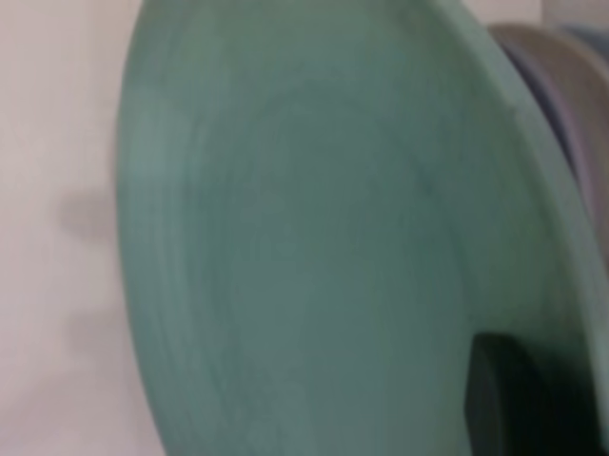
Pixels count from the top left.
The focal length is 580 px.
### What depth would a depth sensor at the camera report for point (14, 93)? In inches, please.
13.1

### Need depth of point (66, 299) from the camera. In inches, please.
13.9

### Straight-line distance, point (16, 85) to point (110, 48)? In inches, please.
2.3

